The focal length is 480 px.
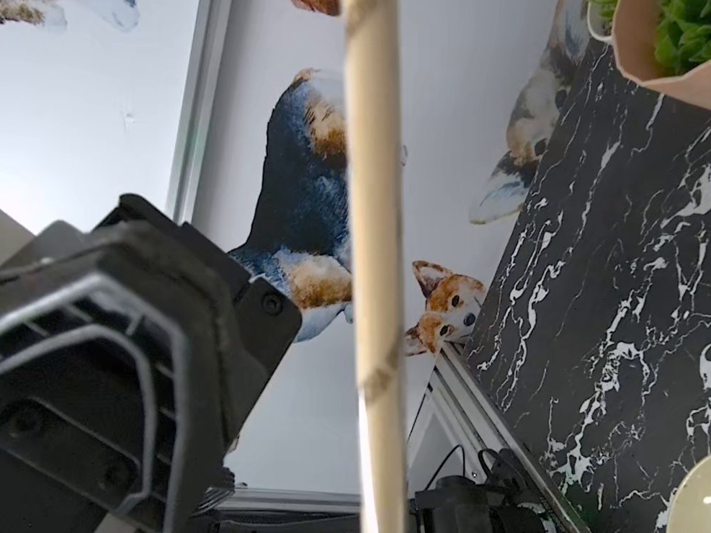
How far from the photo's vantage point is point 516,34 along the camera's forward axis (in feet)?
1.943

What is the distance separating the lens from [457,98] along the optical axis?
0.604m

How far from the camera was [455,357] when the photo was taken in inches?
27.75

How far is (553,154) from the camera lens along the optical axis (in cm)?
58.3

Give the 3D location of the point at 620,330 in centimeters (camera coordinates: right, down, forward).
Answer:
(24.8, 5.7, 43.1)

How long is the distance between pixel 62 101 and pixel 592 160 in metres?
0.552

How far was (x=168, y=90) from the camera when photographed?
53.5 centimetres

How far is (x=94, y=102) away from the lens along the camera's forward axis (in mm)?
528

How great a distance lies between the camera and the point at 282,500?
751 mm

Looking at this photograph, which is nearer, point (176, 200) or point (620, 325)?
point (620, 325)

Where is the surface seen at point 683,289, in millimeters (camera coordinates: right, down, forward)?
(273, 19, 381)

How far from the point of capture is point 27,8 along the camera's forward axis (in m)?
0.492

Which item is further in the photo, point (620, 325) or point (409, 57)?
point (409, 57)

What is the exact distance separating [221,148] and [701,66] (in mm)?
455

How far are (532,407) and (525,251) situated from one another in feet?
0.598

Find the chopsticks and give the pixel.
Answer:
[375, 235]

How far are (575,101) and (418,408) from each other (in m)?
0.475

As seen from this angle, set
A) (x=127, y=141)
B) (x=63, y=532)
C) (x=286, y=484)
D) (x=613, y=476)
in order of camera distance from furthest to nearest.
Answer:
(x=286, y=484) → (x=127, y=141) → (x=613, y=476) → (x=63, y=532)
